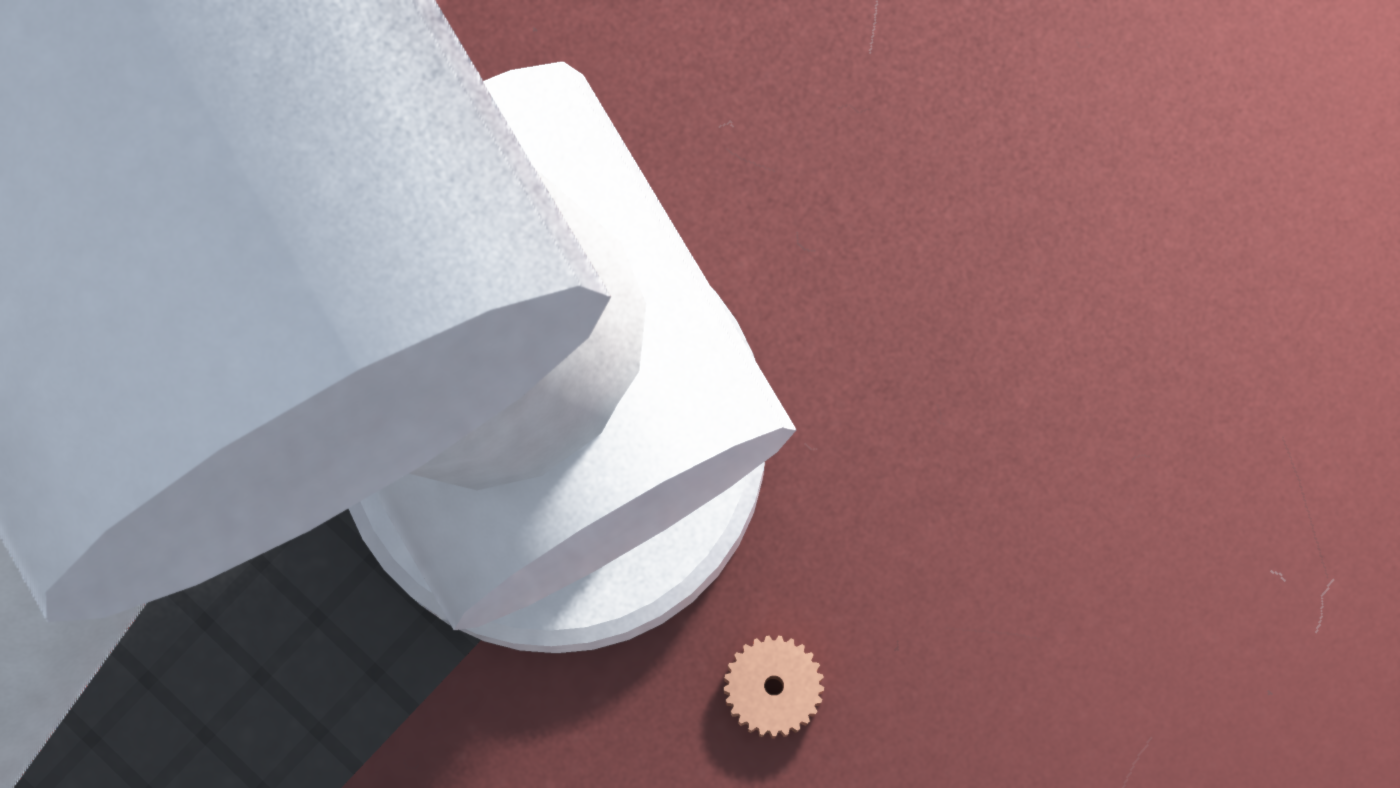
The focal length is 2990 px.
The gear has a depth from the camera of 84 cm.
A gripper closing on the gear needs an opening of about 3 cm.
